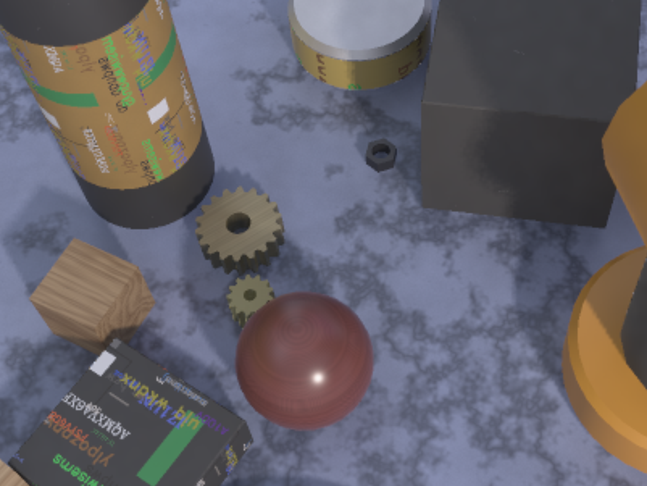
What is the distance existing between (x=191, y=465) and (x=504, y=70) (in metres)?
0.241

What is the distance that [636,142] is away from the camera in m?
0.392

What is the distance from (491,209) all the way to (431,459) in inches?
5.69

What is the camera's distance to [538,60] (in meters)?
0.515

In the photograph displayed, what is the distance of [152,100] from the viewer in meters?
0.516

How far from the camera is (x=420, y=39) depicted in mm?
617

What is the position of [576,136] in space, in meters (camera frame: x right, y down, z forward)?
(0.122, -0.051, 0.507)

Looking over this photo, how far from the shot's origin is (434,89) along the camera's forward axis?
511mm

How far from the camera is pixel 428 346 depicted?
543mm

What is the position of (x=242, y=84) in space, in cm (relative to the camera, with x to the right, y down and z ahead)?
(-4.8, -9.5, 64.4)

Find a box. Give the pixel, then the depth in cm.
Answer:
(530, 71), 51.2 cm

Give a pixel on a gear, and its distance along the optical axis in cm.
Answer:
(234,218), 58.1 cm

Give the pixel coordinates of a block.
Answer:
(92, 297)

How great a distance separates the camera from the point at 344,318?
49.1cm

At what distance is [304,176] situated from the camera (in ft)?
1.985

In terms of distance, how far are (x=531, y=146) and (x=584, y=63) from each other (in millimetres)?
47

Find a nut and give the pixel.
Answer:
(381, 162)
